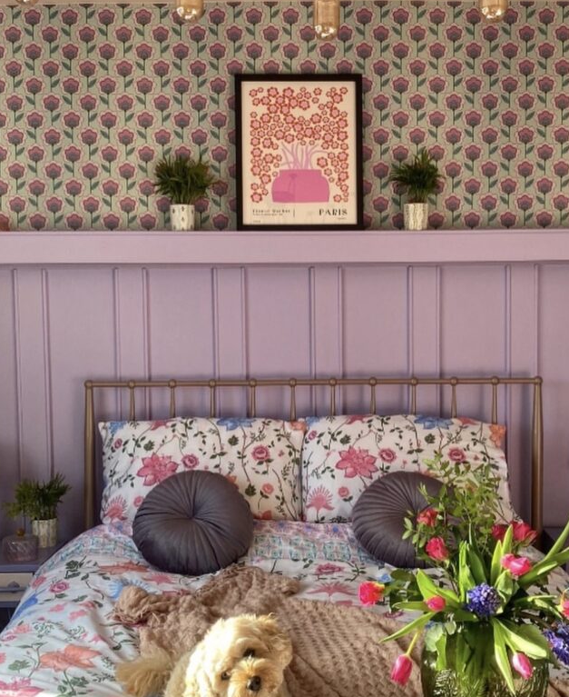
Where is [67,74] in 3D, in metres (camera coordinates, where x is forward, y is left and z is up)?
(3.31, 0.83, 1.05)

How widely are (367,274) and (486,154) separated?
0.66 metres

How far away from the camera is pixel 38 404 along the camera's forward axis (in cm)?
339

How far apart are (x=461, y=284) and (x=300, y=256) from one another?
2.16ft

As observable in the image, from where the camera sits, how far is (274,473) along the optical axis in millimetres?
3114

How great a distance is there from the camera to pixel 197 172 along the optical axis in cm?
322

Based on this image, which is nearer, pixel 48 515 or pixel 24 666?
pixel 24 666

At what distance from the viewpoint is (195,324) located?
3.38 meters

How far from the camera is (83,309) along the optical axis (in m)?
3.37

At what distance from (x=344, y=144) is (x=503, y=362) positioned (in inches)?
41.3

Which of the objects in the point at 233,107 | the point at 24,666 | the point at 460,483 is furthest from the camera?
the point at 233,107

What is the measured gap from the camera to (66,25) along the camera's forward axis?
10.8 ft

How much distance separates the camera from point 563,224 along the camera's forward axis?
3.33 metres

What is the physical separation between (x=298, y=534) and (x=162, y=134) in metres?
1.60

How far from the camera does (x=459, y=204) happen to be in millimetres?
3344

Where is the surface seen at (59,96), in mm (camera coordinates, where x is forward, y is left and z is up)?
(3313, 866, 967)

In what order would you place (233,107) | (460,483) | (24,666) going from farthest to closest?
(233,107) > (460,483) > (24,666)

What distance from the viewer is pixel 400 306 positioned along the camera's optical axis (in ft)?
11.1

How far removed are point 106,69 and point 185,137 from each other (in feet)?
1.30

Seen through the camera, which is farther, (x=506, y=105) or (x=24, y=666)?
(x=506, y=105)

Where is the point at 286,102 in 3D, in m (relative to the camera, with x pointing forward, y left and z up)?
(3.29, -0.01, 0.94)

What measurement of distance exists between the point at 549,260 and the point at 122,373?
5.53 feet

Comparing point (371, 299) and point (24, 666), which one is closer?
point (24, 666)
